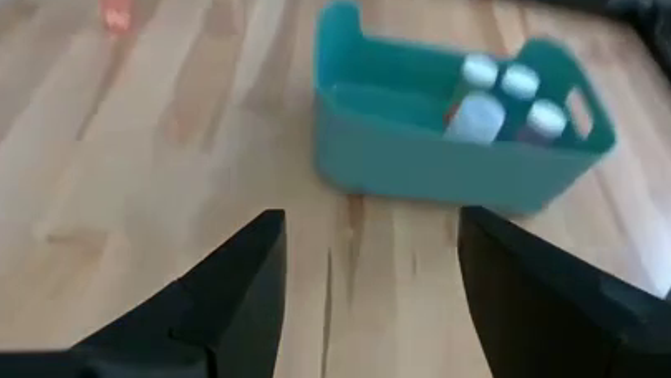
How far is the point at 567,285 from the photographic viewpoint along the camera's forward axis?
2.99 inches

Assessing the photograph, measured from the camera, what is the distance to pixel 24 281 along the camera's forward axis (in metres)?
0.29

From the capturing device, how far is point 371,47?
0.42 meters

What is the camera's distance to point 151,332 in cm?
6.2

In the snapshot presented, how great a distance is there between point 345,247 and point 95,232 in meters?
0.15

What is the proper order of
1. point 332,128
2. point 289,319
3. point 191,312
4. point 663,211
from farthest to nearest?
point 663,211
point 332,128
point 289,319
point 191,312

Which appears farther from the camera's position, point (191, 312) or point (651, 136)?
point (651, 136)

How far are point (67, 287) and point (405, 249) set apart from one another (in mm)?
197

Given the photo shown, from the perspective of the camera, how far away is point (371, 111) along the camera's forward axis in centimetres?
43.6

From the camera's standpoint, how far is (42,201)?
0.32 metres

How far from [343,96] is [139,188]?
0.589 ft

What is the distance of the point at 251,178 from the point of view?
0.36m

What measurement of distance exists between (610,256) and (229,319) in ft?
1.23

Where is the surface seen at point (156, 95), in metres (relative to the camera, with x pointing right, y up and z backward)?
(-0.135, 0.071, -0.402)

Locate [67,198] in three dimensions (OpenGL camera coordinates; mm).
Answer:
(-163, -5, -327)

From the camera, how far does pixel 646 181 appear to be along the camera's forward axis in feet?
1.44

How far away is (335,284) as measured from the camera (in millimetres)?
322

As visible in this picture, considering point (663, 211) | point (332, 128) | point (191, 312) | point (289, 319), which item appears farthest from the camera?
point (663, 211)

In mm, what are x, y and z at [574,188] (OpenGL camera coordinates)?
(185, 1, -419)

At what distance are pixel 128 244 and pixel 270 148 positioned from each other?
12.0cm

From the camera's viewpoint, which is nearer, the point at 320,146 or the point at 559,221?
the point at 320,146

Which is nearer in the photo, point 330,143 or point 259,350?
point 259,350

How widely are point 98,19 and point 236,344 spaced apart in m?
0.46
